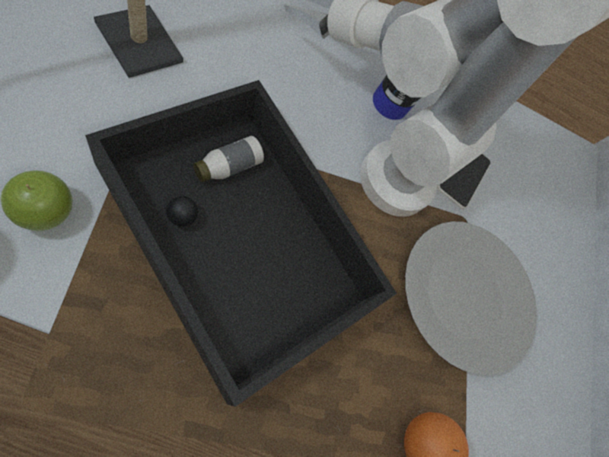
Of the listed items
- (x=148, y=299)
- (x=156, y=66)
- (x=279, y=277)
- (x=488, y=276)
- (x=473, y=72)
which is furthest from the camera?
(x=488, y=276)

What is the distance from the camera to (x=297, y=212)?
2.144ft

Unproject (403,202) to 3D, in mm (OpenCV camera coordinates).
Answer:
(165, -44, 683)

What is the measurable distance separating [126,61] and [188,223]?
28.9 centimetres

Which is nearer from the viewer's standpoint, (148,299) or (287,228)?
(148,299)

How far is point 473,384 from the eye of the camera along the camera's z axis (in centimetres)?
64.8

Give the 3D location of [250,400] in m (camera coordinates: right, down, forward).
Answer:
(-0.071, 0.226, 0.541)

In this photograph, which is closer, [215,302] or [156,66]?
[215,302]

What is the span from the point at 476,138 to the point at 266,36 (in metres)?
0.439

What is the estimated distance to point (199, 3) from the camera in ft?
2.444

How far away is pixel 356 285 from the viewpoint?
63.5cm

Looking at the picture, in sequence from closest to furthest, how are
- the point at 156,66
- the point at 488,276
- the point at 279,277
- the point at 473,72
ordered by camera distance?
the point at 473,72 < the point at 279,277 < the point at 156,66 < the point at 488,276

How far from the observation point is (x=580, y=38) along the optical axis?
2.236 metres

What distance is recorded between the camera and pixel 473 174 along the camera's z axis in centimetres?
79.1

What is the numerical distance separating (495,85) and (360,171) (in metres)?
0.283

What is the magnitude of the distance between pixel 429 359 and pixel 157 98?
59.2 cm

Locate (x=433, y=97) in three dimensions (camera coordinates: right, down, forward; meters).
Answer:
(0.264, -0.269, 0.843)

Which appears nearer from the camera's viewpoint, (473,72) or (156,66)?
(473,72)

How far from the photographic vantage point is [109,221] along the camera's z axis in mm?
566

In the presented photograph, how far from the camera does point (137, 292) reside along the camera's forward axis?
0.545 meters

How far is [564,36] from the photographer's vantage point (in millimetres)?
375

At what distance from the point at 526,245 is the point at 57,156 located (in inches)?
31.63

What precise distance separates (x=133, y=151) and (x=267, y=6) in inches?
16.25
